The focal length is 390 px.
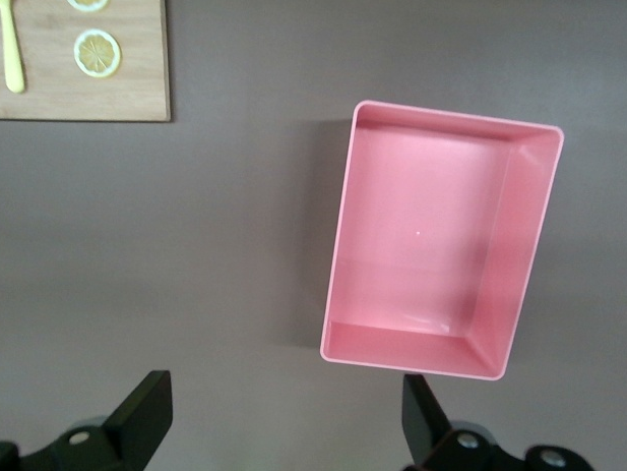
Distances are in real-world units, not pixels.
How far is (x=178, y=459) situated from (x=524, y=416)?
0.573m

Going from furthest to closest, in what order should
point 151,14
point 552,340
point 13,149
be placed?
point 552,340, point 13,149, point 151,14

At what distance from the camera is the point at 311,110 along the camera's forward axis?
0.535 meters

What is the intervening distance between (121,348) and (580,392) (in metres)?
0.727

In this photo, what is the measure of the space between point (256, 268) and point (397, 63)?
34.4 centimetres

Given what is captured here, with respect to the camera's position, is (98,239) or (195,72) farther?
(98,239)

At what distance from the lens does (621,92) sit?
520 mm

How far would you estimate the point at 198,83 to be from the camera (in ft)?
1.743

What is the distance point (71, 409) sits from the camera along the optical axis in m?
0.637

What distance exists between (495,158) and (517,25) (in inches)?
6.69

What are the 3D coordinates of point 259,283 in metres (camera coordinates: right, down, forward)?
(-0.080, 0.071, 0.587)

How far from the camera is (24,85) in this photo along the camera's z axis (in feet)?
1.727

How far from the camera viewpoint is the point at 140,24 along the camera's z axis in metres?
0.510

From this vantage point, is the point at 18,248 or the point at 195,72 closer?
the point at 195,72

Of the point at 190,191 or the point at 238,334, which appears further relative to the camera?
the point at 238,334

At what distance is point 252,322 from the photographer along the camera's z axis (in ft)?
1.969

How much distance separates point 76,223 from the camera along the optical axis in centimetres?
57.4

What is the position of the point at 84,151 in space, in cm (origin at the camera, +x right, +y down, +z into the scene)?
(-32.2, -11.9, 55.3)

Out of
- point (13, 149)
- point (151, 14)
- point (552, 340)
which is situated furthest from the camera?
point (552, 340)

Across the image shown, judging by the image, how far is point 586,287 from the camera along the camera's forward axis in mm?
576

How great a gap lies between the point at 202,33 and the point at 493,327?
55.5cm

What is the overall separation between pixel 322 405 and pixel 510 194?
42.5 cm

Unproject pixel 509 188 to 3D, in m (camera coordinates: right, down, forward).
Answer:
(0.268, -0.064, 0.533)
